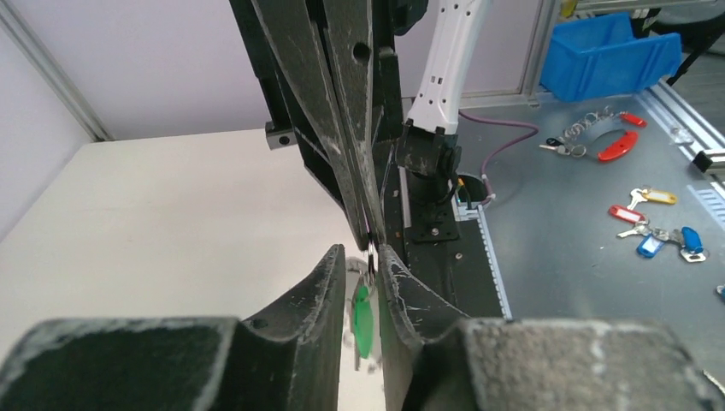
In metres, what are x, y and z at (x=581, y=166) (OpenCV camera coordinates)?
(0.386, -0.072, 0.649)

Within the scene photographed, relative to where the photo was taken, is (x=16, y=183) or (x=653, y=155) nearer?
(x=653, y=155)

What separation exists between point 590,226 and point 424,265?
0.265 m

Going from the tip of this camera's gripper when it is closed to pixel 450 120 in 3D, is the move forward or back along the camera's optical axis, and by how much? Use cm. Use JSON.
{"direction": "forward", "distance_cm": 35.0}

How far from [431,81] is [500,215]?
0.243m

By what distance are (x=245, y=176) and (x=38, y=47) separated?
50.9 cm

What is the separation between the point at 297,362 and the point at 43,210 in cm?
91.4

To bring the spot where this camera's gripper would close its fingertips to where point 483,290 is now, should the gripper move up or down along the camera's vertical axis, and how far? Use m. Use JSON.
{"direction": "down", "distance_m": 0.097}

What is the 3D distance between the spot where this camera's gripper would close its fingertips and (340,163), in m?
0.036

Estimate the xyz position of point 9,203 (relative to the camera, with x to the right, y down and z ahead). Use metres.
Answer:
(-0.678, -0.007, 0.696)

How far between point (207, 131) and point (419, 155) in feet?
2.023

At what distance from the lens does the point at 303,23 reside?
0.479 ft

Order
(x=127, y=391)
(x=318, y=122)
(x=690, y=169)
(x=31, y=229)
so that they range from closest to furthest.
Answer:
(x=127, y=391) → (x=318, y=122) → (x=690, y=169) → (x=31, y=229)

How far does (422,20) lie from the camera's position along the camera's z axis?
2.347 ft

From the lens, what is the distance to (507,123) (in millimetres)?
748

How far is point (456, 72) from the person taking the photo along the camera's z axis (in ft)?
1.566

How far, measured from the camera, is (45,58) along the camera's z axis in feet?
2.501

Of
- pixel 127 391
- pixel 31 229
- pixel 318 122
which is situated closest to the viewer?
pixel 127 391

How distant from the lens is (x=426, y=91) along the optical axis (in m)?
0.502

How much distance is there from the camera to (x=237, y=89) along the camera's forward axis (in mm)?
823

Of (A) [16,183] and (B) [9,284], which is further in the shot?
(A) [16,183]

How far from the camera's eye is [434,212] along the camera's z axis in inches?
23.47

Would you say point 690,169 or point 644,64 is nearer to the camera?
point 690,169

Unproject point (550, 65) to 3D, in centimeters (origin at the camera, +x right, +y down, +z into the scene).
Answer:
(39.3, -30.0, 77.3)

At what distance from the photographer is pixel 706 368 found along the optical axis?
41.6 centimetres

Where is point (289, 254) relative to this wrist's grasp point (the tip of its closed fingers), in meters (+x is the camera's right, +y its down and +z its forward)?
(-0.118, 0.058, 0.438)

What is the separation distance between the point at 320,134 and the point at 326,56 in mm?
32
